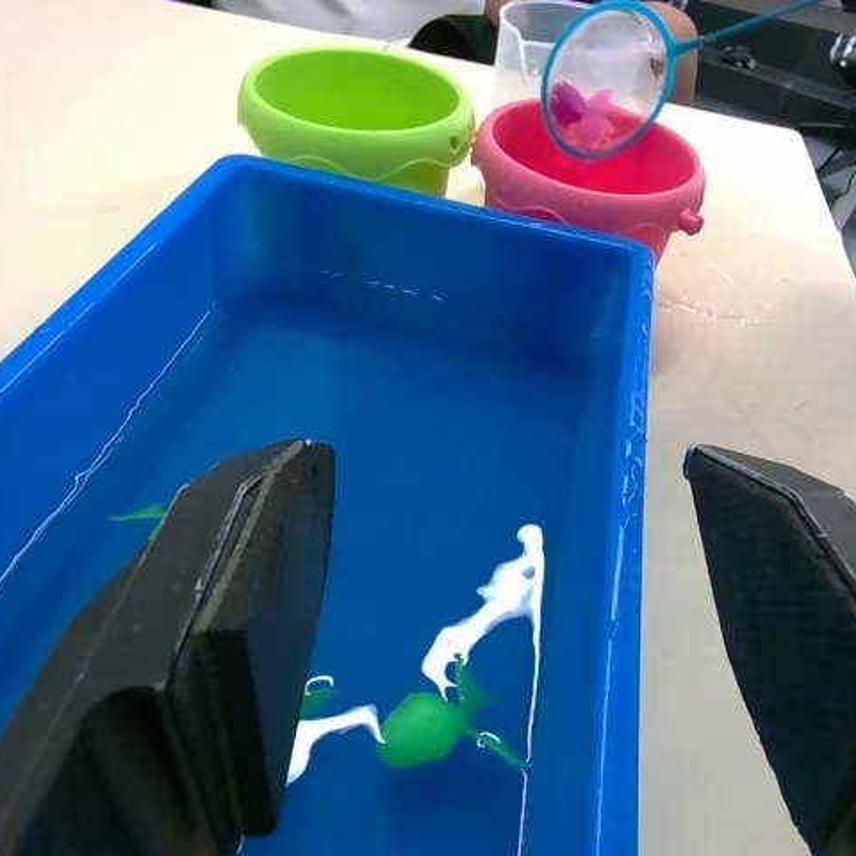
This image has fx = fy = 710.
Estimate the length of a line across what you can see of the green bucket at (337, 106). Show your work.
Actual size ≈ 10.5 cm
Edges: (243, 85), (471, 137)
Apparent size = √((471 − 243)² + (137 − 85)²) = 234 px
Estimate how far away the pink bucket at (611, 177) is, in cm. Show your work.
Actual size ≈ 10.6 cm
Edges: (477, 134), (699, 205)
Apparent size = √((699 − 477)² + (205 − 134)²) = 233 px
Depth = focal length × actual size ÷ apparent size = 710 × 10.6 ÷ 233 = 32.3 cm
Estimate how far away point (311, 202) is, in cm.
29.4
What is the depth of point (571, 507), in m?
0.25
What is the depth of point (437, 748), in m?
0.18
